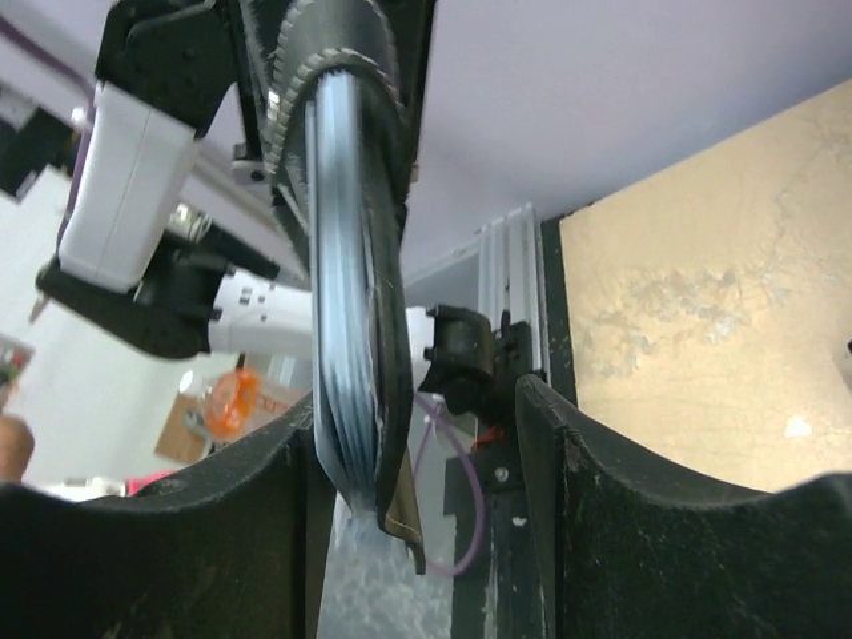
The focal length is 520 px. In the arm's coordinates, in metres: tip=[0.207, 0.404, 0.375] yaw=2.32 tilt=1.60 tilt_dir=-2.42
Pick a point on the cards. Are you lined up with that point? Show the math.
Cards: pixel (340, 360)
Spot straight below the gripper: (757, 608)
Offset right in the picture ~ 0.022 m (as if seen from straight overhead; perspective puts the point's pixel left of the landing spot)
Offset up in the picture ~ -0.032 m (as if seen from straight overhead; perspective puts the point's pixel above the landing spot)
Picture right, in the arm's axes = (cos(yaw), sin(yaw)) = (cos(2.32), sin(2.32)) = (-0.681, 0.732)
Picture up, in the arm's axes = (-sin(yaw), cos(yaw)) = (-0.732, -0.681)
Move = offset right * picture right + offset up * picture up = 0.022 * (-0.681, 0.732) + (-0.032) * (-0.732, -0.681) = (0.008, 0.038) m
Target = tip + move = (0.207, 0.404) + (0.008, 0.038) = (0.215, 0.442) m
Length of the move = sqrt(0.008**2 + 0.038**2) = 0.039 m
Lined up (within 0.02 m)? 0.039 >= 0.02, so no
